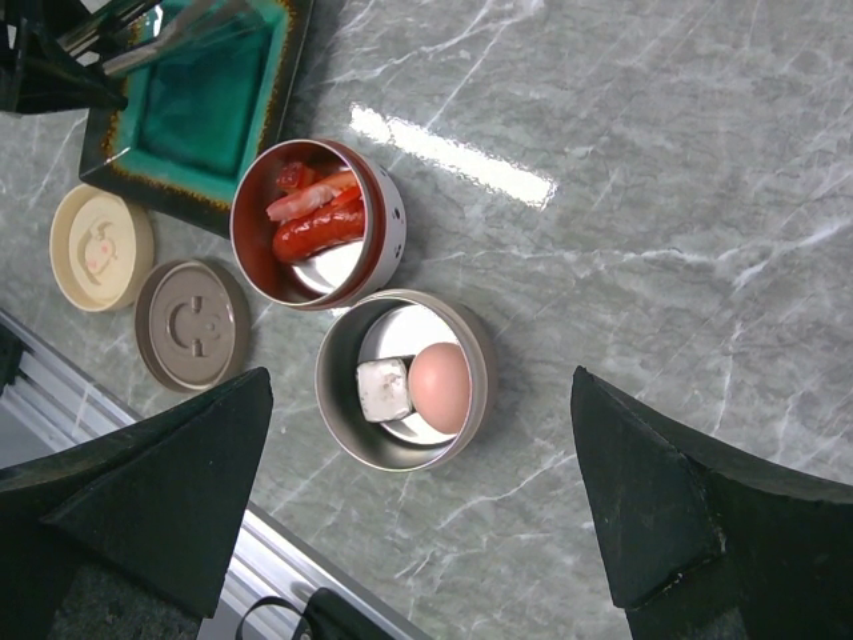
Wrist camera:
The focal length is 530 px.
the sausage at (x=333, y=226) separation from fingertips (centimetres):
23.3
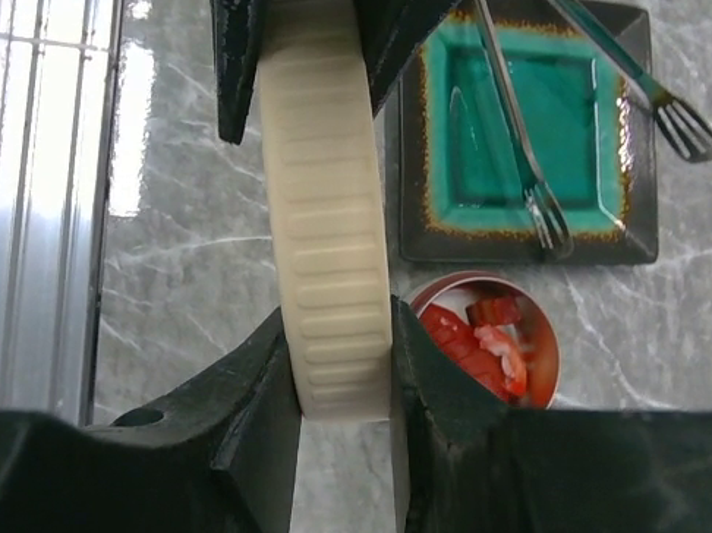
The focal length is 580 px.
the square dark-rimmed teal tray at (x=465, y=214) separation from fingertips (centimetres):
28.6
